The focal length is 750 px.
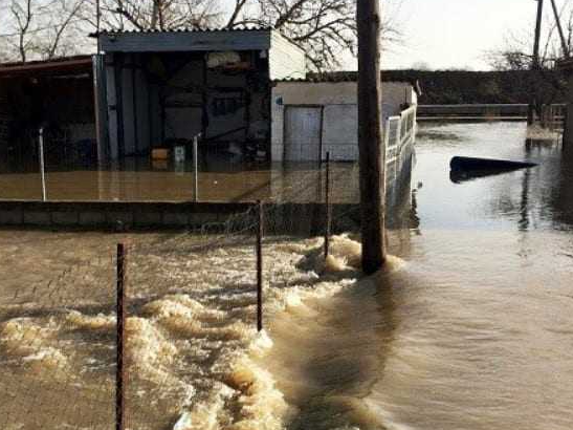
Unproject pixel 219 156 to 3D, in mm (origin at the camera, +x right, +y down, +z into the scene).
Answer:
(-2011, -1740, 22586)

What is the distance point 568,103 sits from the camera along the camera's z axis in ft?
95.7

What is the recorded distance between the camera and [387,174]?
16.1 m

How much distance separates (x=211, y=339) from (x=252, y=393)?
155 cm

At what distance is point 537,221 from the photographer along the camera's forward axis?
1349cm

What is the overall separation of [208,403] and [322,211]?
724 centimetres

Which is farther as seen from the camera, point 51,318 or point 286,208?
point 286,208

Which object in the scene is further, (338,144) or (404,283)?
(338,144)

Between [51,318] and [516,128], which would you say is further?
[516,128]

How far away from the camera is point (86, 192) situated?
1466 centimetres

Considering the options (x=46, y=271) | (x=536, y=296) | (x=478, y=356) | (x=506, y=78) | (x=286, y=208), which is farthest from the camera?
(x=506, y=78)

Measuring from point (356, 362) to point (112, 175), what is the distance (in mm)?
12032

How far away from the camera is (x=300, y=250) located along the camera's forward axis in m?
11.2

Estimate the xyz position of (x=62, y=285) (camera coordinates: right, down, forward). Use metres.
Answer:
(-2.79, 0.88, 9.27)

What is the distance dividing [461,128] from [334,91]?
81.3 ft

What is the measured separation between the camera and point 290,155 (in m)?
20.2

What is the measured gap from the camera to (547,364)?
647 cm

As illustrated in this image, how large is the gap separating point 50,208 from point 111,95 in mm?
8378

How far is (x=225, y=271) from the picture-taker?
9.90m

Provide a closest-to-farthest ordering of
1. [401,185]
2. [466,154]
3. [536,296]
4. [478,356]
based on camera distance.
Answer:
[478,356] < [536,296] < [401,185] < [466,154]

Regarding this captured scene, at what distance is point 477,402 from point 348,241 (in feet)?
19.5

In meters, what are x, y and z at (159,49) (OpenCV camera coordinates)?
(-3.38, -4.39, 20.08)

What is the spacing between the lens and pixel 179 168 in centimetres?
1931
